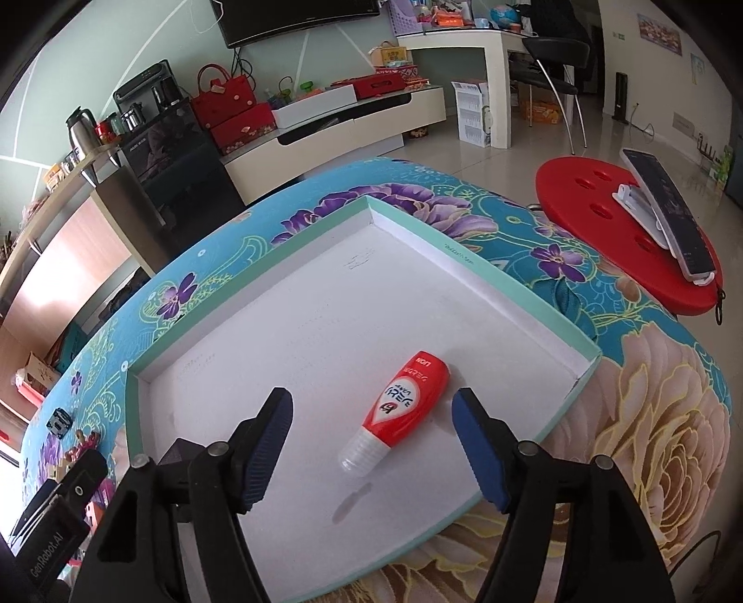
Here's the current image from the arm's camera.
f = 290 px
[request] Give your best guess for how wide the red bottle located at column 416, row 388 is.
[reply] 0.024 meters
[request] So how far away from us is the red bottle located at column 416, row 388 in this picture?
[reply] 0.139 meters
